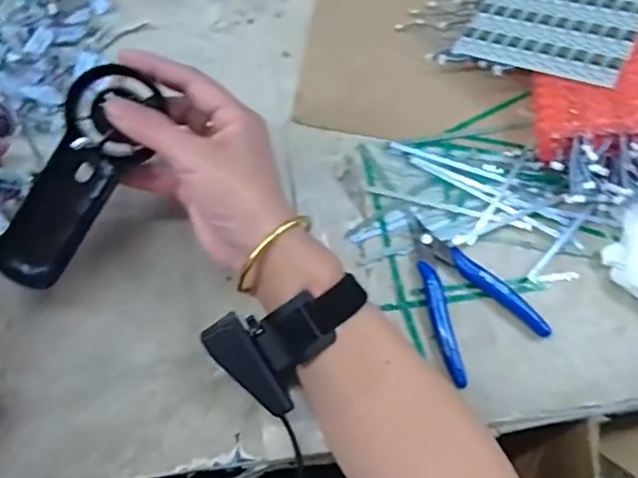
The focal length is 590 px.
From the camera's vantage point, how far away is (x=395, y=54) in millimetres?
495

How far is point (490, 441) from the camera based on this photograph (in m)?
0.329

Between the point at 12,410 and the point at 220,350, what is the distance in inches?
5.98

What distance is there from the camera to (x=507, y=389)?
41.2cm

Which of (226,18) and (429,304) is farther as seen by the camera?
(226,18)

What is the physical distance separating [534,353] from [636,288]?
0.291 ft

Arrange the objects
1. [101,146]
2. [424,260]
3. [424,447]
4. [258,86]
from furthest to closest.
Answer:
1. [258,86]
2. [424,260]
3. [101,146]
4. [424,447]

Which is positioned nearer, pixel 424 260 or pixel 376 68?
pixel 424 260

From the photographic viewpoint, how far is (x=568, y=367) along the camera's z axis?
414 millimetres

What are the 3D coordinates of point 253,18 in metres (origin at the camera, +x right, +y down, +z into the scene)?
(-0.058, -0.194, 0.519)

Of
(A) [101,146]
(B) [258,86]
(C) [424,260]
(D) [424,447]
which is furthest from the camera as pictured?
(B) [258,86]

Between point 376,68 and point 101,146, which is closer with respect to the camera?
point 101,146

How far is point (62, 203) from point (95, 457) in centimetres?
16.6

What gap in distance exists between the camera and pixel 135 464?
1.266ft

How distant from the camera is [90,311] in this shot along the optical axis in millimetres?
425

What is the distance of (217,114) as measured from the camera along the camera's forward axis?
0.379 meters

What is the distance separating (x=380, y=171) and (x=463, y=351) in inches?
5.91

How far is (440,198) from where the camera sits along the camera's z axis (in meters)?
0.454

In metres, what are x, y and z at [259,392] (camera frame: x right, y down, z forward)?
(-0.038, 0.098, 0.376)

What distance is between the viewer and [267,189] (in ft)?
1.163

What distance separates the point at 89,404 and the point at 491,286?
292 millimetres

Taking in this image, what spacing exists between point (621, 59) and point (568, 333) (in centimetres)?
20.6

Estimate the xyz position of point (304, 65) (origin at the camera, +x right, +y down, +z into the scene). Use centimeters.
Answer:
(-1.2, -14.4, 48.8)
